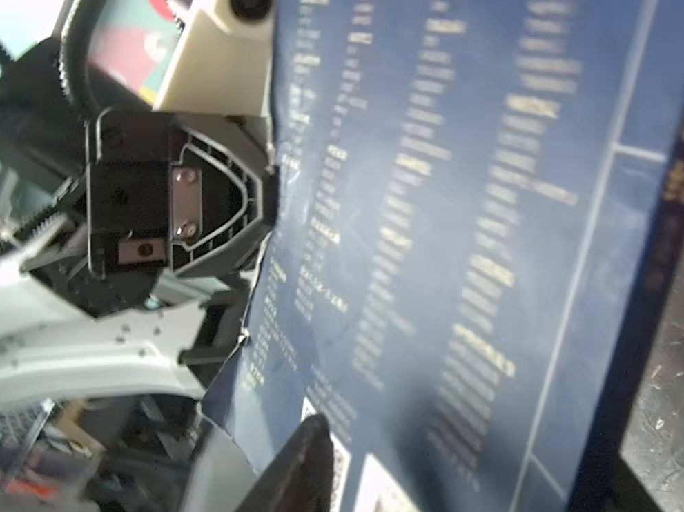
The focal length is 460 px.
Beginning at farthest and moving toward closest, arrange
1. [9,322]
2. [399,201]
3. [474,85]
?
[9,322]
[399,201]
[474,85]

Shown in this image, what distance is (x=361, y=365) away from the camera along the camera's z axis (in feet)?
0.386

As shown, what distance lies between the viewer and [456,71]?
8.1cm

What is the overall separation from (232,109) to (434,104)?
0.560ft

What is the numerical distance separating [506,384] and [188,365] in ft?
1.218

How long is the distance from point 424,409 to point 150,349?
0.362 metres

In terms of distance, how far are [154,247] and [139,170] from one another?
0.034 metres

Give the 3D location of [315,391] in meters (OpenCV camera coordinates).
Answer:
(-0.005, 0.034, 0.138)

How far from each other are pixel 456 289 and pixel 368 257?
3.1 centimetres

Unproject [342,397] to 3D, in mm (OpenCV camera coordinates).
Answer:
(2, 32, 125)

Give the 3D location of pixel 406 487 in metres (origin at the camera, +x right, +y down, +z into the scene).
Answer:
(0.015, 0.044, 0.103)

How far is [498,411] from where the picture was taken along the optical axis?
0.081 m

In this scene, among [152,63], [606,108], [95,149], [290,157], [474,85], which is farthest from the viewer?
[152,63]

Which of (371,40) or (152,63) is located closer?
(371,40)

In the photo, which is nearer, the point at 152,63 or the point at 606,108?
the point at 606,108

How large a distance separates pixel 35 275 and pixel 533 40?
38.2 cm

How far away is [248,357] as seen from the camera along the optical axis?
0.182 metres

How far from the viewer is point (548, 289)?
6.9cm

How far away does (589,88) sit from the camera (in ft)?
0.190

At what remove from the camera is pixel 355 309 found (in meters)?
0.120

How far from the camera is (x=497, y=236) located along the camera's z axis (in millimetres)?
77

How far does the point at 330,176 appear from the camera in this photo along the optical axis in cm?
12.8

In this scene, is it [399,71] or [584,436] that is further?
[399,71]
